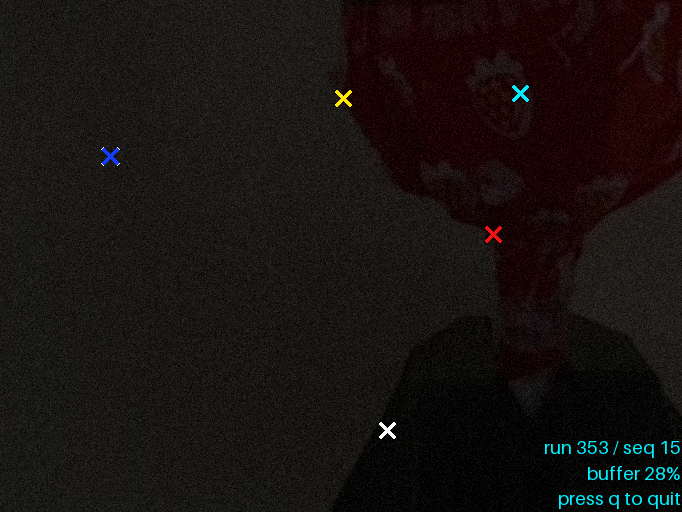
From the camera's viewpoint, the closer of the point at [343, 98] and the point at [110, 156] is the point at [343, 98].
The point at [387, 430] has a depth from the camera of 0.073 meters.
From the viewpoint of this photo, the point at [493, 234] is 0.072 meters away.
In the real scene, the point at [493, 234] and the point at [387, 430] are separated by 0.017 meters, point to point.
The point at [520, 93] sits 0.066 meters from the camera.
